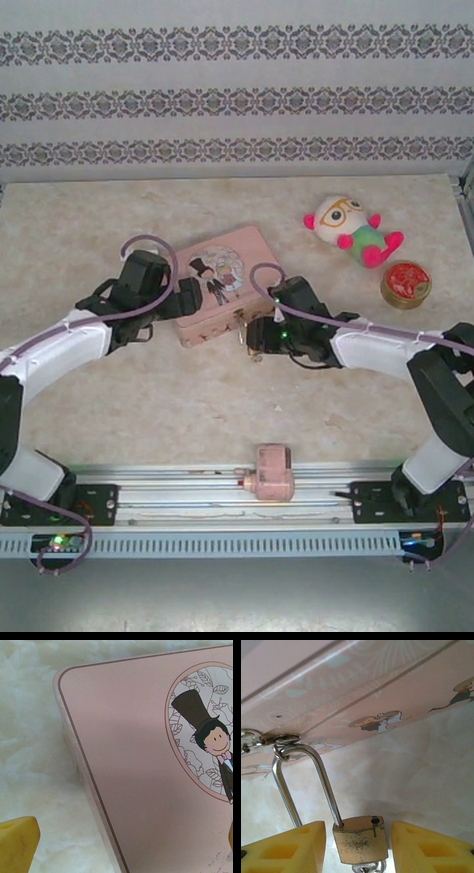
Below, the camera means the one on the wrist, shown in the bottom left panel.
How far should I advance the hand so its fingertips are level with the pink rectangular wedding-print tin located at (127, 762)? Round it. 4 cm
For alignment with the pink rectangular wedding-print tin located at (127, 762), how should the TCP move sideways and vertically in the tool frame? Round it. 0 cm to the left, 2 cm up
